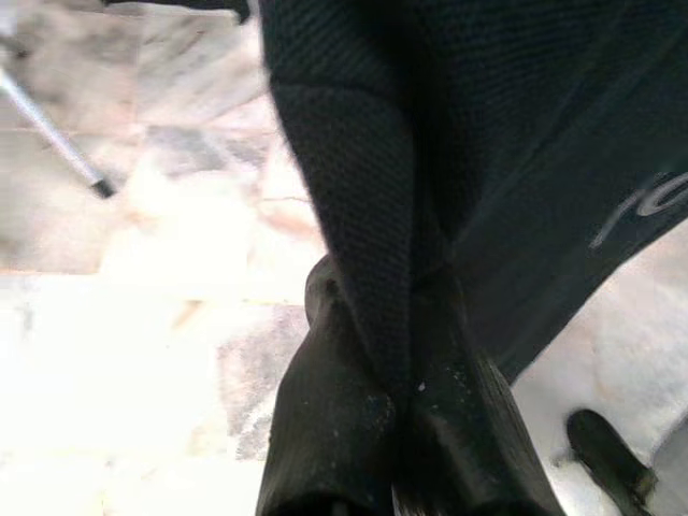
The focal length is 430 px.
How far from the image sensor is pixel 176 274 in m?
0.74

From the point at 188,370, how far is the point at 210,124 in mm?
476

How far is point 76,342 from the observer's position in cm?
70.5

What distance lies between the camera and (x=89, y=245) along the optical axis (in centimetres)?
77.4

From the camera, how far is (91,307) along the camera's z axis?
0.73 m

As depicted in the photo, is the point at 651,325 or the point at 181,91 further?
the point at 181,91

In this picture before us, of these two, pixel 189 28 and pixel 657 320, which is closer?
pixel 657 320

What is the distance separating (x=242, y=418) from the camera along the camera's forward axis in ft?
2.12

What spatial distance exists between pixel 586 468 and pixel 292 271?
21.02 inches

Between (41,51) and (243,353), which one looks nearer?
(243,353)

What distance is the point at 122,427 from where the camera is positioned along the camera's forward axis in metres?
0.65

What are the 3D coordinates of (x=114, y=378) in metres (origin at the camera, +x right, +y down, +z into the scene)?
(-0.363, 0.182, 0.679)

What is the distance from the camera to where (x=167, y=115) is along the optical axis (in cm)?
85.7

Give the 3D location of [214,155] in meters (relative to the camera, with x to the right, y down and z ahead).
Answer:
(-0.248, -0.209, 0.822)

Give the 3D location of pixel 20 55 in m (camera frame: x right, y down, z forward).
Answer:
(-0.692, -0.450, 0.914)

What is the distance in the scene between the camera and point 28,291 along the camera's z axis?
0.75 meters

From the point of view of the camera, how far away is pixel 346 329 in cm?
6.3

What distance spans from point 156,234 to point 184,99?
299mm

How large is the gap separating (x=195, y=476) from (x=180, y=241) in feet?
1.26

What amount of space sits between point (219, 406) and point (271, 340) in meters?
0.12
